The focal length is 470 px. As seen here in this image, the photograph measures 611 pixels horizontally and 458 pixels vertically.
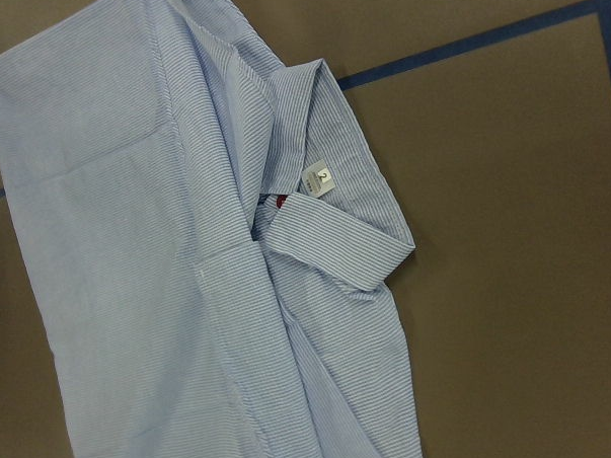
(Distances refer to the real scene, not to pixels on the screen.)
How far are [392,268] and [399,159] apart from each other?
80 mm

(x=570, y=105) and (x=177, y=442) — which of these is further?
(x=177, y=442)

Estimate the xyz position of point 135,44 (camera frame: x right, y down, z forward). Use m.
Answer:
(-0.160, -0.174, 0.442)

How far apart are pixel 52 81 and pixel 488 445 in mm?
522

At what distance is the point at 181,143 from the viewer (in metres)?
0.400

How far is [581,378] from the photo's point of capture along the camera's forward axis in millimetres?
297

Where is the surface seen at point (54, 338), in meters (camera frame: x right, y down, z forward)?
(-0.262, 0.115, 0.490)

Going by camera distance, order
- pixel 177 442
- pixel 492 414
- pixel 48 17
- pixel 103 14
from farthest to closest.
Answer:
1. pixel 48 17
2. pixel 103 14
3. pixel 177 442
4. pixel 492 414

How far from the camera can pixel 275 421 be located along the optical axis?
35.3 cm

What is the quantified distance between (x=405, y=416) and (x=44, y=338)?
390 mm

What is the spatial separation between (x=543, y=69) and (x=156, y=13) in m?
0.328

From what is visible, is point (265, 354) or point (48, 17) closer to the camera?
point (265, 354)

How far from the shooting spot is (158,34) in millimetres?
422

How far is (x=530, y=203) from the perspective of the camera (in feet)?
1.011

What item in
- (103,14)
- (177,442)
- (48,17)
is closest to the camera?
(177,442)

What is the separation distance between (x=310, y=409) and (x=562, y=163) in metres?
0.248

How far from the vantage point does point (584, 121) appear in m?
0.295

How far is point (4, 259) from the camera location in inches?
20.95

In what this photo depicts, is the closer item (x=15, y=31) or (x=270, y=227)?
(x=270, y=227)

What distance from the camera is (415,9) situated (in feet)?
1.107

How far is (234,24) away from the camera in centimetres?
38.3

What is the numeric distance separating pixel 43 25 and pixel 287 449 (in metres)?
0.495

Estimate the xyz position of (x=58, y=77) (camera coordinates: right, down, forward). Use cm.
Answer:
(-25.7, -15.8, 48.7)
